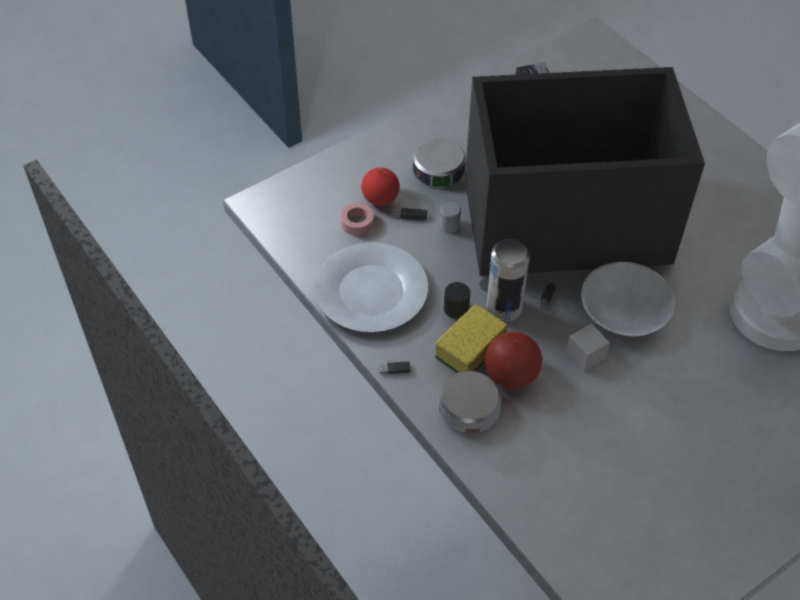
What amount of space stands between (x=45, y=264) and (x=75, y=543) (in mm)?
779

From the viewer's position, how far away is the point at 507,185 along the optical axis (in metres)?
1.584

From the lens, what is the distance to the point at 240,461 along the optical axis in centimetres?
127.6

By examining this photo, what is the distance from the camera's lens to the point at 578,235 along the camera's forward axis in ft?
5.519

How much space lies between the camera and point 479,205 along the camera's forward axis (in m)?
1.691

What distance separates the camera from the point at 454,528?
7.926 ft

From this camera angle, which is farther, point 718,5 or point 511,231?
point 718,5

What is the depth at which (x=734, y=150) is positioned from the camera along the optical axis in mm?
1906

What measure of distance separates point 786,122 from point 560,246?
174.2 centimetres

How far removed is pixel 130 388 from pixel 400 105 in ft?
5.546

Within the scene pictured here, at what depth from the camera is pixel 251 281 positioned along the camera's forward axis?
2818 millimetres

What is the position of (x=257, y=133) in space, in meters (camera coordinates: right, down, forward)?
(-0.390, -0.456, 3.133)

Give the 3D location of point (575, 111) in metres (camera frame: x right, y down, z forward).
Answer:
(0.267, -0.287, 1.741)

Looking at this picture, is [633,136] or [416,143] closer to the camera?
[633,136]

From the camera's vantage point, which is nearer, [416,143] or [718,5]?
[416,143]

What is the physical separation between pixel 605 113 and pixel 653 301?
29.8 cm

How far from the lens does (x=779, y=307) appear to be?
1.594 meters
